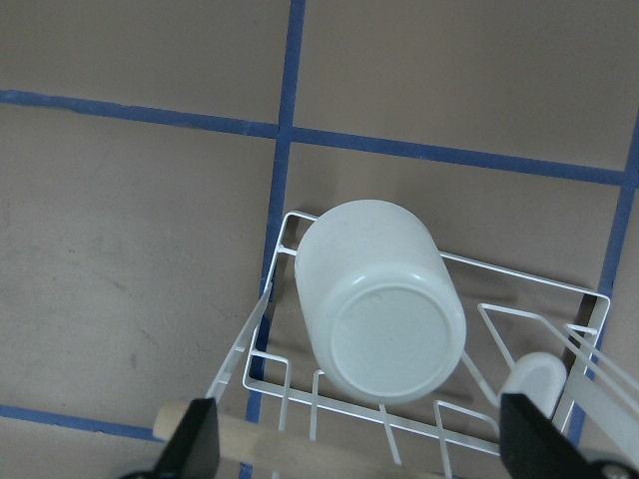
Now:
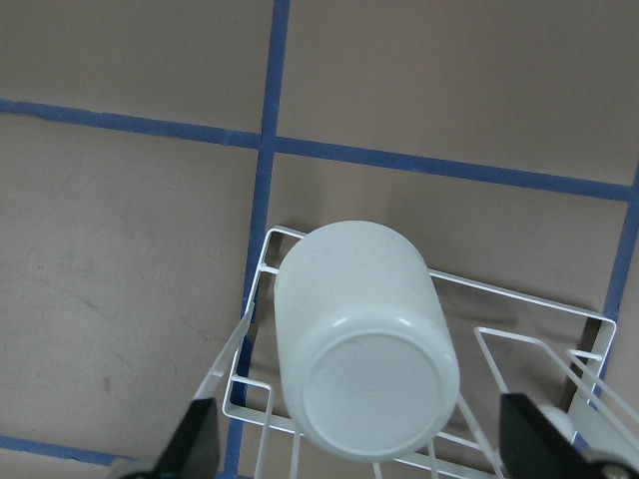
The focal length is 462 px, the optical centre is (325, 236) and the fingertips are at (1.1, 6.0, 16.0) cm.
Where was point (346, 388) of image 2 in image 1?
[367, 337]
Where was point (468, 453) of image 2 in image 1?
[474, 423]
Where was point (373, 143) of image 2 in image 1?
[383, 132]
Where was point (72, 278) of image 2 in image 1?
[101, 261]
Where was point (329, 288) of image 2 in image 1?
[350, 253]
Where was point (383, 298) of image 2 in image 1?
[399, 259]
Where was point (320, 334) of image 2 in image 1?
[344, 291]
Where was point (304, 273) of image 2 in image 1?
[326, 243]
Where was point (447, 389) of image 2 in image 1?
[455, 337]
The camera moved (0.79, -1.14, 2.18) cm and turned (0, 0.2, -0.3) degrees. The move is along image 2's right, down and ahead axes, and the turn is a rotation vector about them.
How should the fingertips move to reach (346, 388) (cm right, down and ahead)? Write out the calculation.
Same point in image 1: (367, 337)
Lens distortion: small
Without the rotation = (367, 337) rotated by (0, -0.2, 0.3) degrees = (365, 337)
Disparity in y = 337 - 388 = -51 px
Pixels from centre = 337 - 236 = 101 px
Depth = (focal length · move down - pixels from centre · move ahead) / disparity = (462 · (-1.14) - 101 · 2.18) / (-51) = (-526.68 - 220.18) / (-51) = -746.86 / (-51) = 14.6 cm
Right of the camera = (x - centre x) · depth / focal length = (346 - 325) · 14.6 / 462 = 0.7 cm
Down from the camera = (y - centre y) · depth / focal length = (388 - 236) · 14.6 / 462 = 4.8 cm
From the fingertips = (right, down, depth) - fingertips = (0.7, 4.8, 14.6) - (1.1, 6.0, 16.0) = (-0.4, -1.2, -1.4) cm
If I closed now, would that point be between the fingertips? maybe
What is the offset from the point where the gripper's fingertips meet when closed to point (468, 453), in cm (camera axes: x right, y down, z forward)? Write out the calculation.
Same point in image 1: (474, 423)
Lens distortion: small
Without the rotation = (474, 423) rotated by (0, -0.2, 0.3) degrees = (471, 424)
Disparity in y = 424 - 453 = -29 px
Pixels from centre = 424 - 236 = 188 px
Depth = (focal length · move down - pixels from centre · move ahead) / disparity = (462 · (-1.14) - 188 · 2.18) / (-29) = (-526.68 - 409.84) / (-29) = -936.52 / (-29) = 32.3 cm
Right of the camera = (x - centre x) · depth / focal length = (468 - 325) · 32.3 / 462 = 10.0 cm
Down from the camera = (y - centre y) · depth / focal length = (453 - 236) · 32.3 / 462 = 15.2 cm
From the fingertips = (right, down, depth) - fingertips = (10.0, 15.2, 32.3) - (1.1, 6.0, 16.0) = (8.9, 9.2, 16.3) cm
If I closed now, would that point be between the fingertips? no
